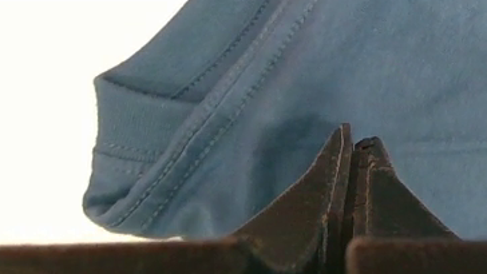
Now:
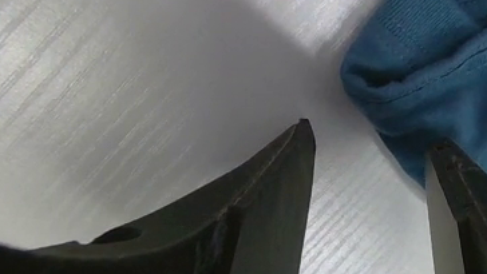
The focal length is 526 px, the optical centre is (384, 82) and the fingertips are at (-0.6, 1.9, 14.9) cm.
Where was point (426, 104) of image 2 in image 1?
[170, 201]
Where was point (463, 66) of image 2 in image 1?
[184, 153]
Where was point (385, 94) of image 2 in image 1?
[114, 214]
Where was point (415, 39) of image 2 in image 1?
[141, 149]
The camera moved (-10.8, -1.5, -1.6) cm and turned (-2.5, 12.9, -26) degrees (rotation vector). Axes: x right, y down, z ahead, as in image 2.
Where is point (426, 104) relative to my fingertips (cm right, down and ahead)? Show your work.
Same point in image 1: (170, 201)
Lens distortion: small
With the camera's turn undone = (170, 201) rotated by (2.5, -12.9, 26) degrees = (-11, 44)
Disparity in x = -11 − 426 = -437 px
Pixels from centre = -11 − 384 = -395 px
Depth = (focal length × move right − pixels from centre × move ahead) ÷ disparity = (526 × (-10.8) − (-395) × (-1.6)) ÷ (-437) = (-5680.8 − 632) ÷ (-437) = -6312.8 ÷ (-437) = 14.4 cm
Right of the camera = (x − centre x) × depth ÷ focal length = (426 − 384) × 14.4 ÷ 526 = 1.1 cm
Down from the camera = (y − centre y) × depth ÷ focal length = (104 − 82) × 14.4 ÷ 526 = 0.6 cm
Offset = (right, down, depth) − fingertips = (1.1, 0.6, 14.4) − (-0.6, 1.9, 14.9) = (1.7, -1.3, -0.5) cm
Between the fingers? maybe
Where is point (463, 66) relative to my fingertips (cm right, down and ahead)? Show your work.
Same point in image 1: (184, 153)
Lens distortion: small
With the camera's turn undone = (184, 153) rotated by (2.5, -12.9, 26) degrees = (30, 3)
Disparity in x = 30 − 463 = -433 px
Pixels from centre = 30 − 384 = -354 px
Depth = (focal length × move right − pixels from centre × move ahead) ÷ disparity = (526 × (-10.8) − (-354) × (-1.6)) ÷ (-433) = (-5680.8 − 566.4) ÷ (-433) = -6247.2 ÷ (-433) = 14.4 cm
Right of the camera = (x − centre x) × depth ÷ focal length = (463 − 384) × 14.4 ÷ 526 = 2.2 cm
Down from the camera = (y − centre y) × depth ÷ focal length = (66 − 82) × 14.4 ÷ 526 = -0.4 cm
Offset = (right, down, depth) − fingertips = (2.2, -0.4, 14.4) − (-0.6, 1.9, 14.9) = (2.8, -2.3, -0.5) cm
Between the fingers? no
